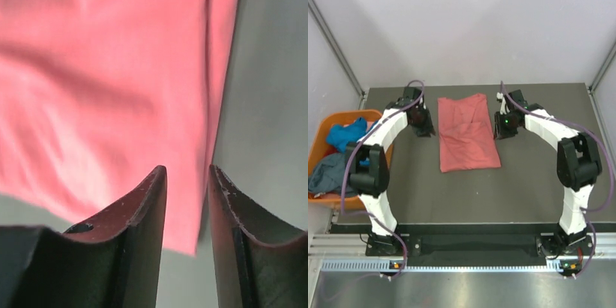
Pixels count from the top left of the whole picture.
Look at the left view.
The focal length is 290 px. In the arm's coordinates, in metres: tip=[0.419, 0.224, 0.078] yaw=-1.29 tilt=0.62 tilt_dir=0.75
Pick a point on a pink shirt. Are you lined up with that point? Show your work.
Pink shirt: at (89, 75)
Going straight down, the gripper lands at: (214, 134)
Offset right in the image ≈ -0.094 m
Offset up in the image ≈ 0.035 m
Image right, in the arm's axes = (cos(yaw), sin(yaw)) = (cos(-1.29), sin(-1.29)) = (0.277, -0.961)
Image up, in the arm's axes = (-sin(yaw), cos(yaw)) = (0.961, 0.277)
Move = offset right × image right + offset up × image up = -0.094 × (0.277, -0.961) + 0.035 × (0.961, 0.277) = (0.008, 0.100) m
Goal = tip + move = (0.419, 0.224) + (0.008, 0.100) = (0.427, 0.324) m
Length of the move = √(0.008² + 0.100²) = 0.100 m
Lined up (within 0.02 m)? 0.100 ≥ 0.02, so no
